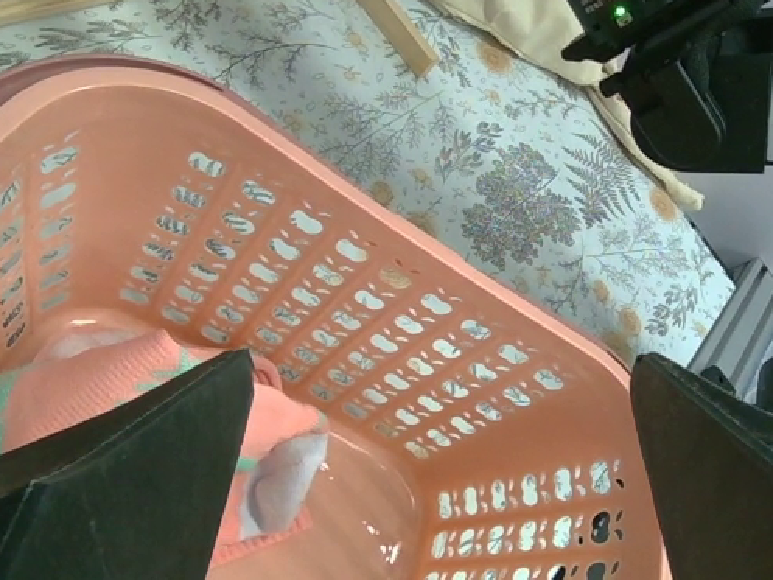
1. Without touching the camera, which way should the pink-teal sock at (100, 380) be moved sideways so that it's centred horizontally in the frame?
right
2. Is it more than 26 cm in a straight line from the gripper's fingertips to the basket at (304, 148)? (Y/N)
N
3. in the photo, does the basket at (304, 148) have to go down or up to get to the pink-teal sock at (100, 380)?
down
